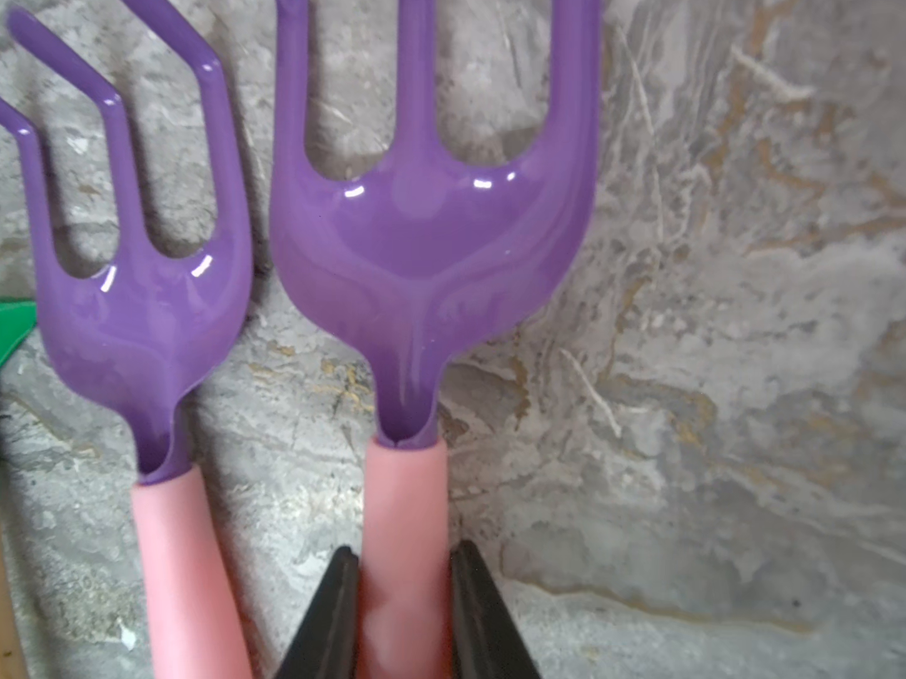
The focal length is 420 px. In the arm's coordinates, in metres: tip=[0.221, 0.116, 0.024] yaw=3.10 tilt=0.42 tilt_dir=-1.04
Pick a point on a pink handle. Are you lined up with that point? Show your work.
Pink handle: pixel (196, 638)
Going straight down, the gripper lands at: (410, 569)
Offset right in the image ≈ -0.061 m
Offset up in the image ≈ -0.032 m
Image right, in the arm's axes = (cos(yaw), sin(yaw)) = (cos(3.10), sin(3.10)) = (-0.999, 0.042)
Image up, in the arm's axes = (-sin(yaw), cos(yaw)) = (-0.042, -0.999)
Move = offset right × image right + offset up × image up = -0.061 × (-0.999, 0.042) + (-0.032) × (-0.042, -0.999) = (0.062, 0.029) m
Target = tip + move = (0.221, 0.116) + (0.062, 0.029) = (0.283, 0.145) m
Length of the move = √(0.062² + 0.029²) = 0.068 m
Lined up (within 0.02 m)? 0.068 ≥ 0.02, so no
